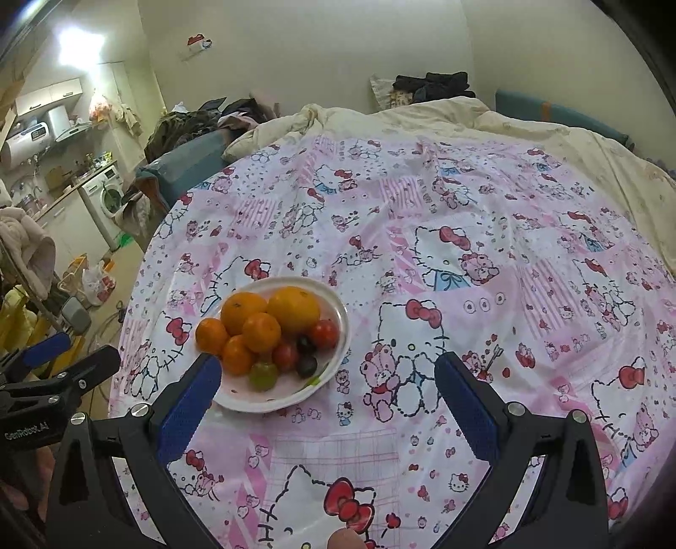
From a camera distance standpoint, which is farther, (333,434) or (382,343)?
(382,343)

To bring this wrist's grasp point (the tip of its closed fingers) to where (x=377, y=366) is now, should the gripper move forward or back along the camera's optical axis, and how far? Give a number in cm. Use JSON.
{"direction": "forward", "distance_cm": 12.2}

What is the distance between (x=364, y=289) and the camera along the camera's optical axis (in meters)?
0.34

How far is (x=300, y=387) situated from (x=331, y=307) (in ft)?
0.35

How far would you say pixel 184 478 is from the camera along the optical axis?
0.18 meters

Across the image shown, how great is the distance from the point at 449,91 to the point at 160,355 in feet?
5.49

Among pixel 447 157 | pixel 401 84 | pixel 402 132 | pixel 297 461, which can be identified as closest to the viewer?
pixel 297 461

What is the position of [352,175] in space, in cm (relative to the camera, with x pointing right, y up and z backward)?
(6.1, 25.6, -59.0)

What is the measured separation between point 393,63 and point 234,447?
1.83 m

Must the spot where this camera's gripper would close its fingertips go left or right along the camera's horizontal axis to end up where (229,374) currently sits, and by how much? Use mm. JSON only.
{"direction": "left", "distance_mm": 117}

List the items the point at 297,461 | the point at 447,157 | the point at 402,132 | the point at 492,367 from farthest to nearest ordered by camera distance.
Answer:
1. the point at 402,132
2. the point at 447,157
3. the point at 492,367
4. the point at 297,461

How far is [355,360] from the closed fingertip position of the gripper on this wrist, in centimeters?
15.1

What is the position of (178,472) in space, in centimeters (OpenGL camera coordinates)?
(-15.6, -20.1, -18.4)

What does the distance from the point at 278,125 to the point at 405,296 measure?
0.88 meters

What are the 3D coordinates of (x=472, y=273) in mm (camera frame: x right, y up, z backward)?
(193, 11, -310)

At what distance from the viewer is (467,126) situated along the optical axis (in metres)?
0.93

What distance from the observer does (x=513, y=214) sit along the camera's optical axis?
36.8cm

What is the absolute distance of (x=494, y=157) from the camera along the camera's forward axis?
553 millimetres

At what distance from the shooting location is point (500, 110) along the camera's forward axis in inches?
37.88

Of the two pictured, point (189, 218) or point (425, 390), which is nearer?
point (425, 390)

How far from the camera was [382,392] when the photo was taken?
0.23m

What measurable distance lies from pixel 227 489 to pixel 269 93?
1.69 meters

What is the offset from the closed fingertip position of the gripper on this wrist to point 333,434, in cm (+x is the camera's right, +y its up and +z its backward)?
(0.5, -10.6, -8.3)

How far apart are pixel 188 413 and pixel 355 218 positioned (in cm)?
44.2

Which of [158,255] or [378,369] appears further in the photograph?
[158,255]

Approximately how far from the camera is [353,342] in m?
0.29

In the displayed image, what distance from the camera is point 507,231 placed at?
0.31 metres
